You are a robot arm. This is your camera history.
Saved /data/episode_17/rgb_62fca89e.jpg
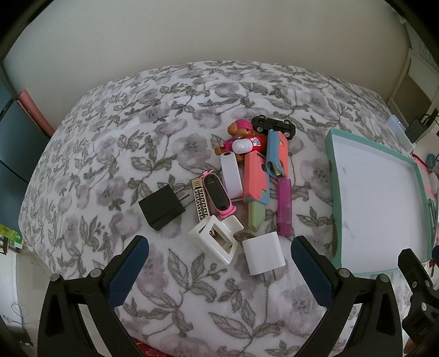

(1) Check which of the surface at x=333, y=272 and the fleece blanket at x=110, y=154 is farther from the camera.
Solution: the fleece blanket at x=110, y=154
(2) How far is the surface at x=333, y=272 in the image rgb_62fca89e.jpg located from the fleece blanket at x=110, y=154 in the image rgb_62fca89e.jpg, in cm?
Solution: approximately 39.0 cm
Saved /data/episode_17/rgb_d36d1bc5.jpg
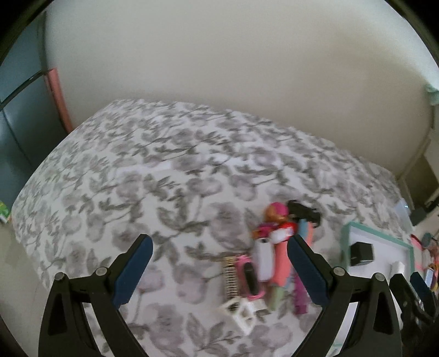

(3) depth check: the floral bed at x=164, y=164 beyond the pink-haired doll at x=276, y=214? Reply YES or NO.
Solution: YES
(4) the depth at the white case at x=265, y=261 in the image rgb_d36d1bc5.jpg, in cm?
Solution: approximately 19.8 cm
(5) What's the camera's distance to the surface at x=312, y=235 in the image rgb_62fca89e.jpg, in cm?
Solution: approximately 19.6 cm
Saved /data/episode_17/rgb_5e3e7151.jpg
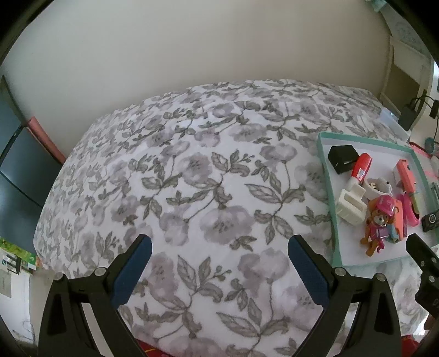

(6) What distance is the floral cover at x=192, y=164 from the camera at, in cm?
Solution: approximately 31.8 cm
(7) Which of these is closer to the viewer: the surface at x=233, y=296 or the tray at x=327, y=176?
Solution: the surface at x=233, y=296
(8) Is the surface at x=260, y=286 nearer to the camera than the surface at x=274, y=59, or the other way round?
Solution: the surface at x=260, y=286
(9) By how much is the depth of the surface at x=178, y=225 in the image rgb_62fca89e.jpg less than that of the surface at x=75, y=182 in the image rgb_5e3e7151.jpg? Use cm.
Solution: 18.5 cm
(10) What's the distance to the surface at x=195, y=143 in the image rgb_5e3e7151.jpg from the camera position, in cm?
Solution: approximately 35.0 cm
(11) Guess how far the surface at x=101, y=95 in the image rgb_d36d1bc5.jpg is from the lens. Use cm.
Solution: approximately 64.9 cm
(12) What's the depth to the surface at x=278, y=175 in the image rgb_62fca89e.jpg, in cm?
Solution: approximately 23.3 cm
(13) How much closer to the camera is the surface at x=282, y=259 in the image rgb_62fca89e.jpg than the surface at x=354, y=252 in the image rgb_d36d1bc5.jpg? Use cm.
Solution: 5.3 cm
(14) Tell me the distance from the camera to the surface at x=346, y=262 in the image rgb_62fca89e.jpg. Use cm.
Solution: approximately 16.8 cm
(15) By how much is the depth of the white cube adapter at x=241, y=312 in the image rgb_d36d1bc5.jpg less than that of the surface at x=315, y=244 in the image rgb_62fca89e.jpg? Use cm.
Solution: 2.7 cm
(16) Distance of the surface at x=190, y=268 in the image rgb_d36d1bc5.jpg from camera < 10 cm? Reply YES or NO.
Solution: NO
